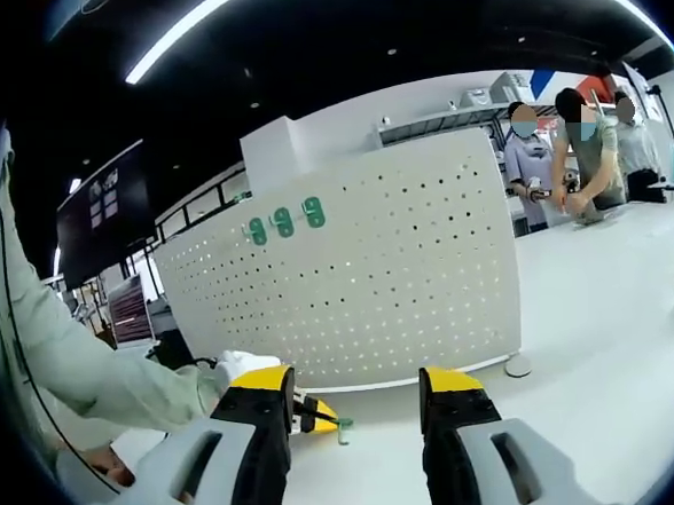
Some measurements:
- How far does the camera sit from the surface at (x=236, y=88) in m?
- 2.04 metres.
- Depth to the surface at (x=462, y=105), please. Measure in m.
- 2.12 metres.
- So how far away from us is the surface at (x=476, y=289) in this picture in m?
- 0.31 metres.
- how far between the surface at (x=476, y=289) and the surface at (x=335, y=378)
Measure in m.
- 0.28 metres.
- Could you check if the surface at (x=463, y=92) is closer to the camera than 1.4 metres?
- No.
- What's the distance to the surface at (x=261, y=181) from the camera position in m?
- 2.82 metres.
